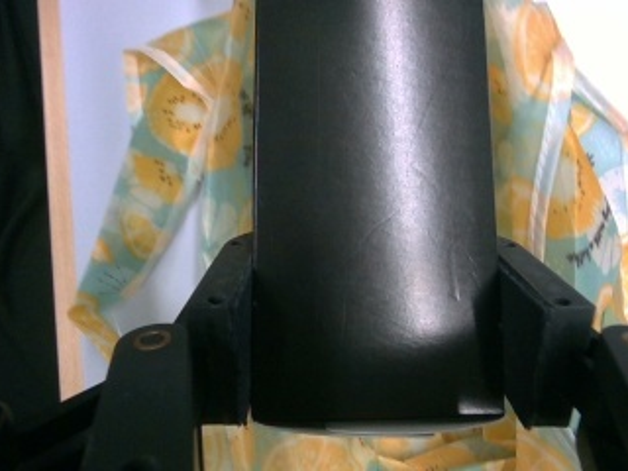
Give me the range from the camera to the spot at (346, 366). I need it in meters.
Maybe 0.083 m.
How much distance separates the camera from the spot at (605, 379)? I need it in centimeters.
Estimated at 6.1 cm.
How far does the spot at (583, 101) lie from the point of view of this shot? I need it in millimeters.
The spot at (583, 101) sits about 225 mm away.
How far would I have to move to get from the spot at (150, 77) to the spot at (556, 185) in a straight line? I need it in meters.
Around 0.200 m, point to point.
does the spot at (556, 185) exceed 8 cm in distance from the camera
yes
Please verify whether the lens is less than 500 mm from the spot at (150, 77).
yes
